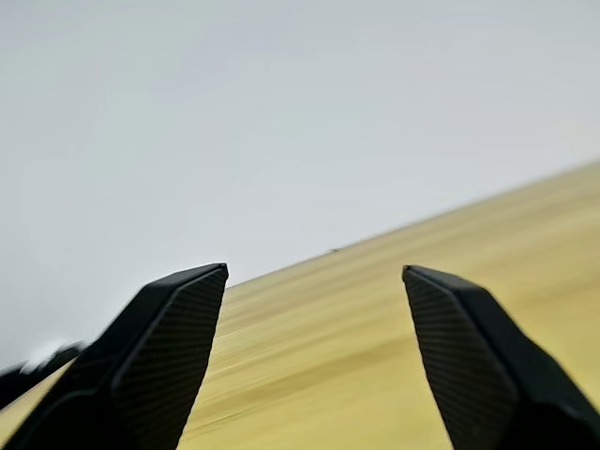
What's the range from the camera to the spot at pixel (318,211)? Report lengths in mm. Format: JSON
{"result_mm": 662}
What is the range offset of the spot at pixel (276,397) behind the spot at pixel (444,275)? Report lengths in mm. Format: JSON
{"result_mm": 206}
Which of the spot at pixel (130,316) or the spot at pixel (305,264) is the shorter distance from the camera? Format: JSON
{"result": "spot at pixel (130,316)"}
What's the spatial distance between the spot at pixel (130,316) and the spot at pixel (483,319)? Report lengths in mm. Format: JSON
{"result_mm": 78}
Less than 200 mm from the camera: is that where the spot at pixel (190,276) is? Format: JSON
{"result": true}
